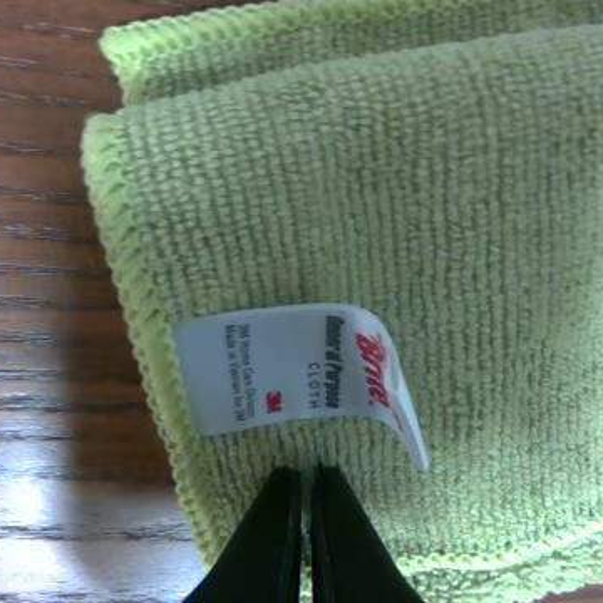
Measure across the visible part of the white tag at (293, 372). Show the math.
Physical size ≈ 3.5 cm
Edges: (177, 354), (407, 391)
Size in pixels = √((407 - 177)² + (391 - 354)²) = 233 px
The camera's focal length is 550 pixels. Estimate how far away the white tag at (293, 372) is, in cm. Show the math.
Distance from the camera = focal length · physical size / size in pixels = 550 · 3.5 / 233 = 8.3 cm
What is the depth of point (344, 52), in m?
0.083
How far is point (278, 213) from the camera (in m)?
0.073
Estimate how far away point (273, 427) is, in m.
0.084
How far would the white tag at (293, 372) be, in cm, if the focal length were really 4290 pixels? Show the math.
Distance from the camera = focal length · physical size / size in pixels = 4290 · 3.5 / 233 = 64.4 cm
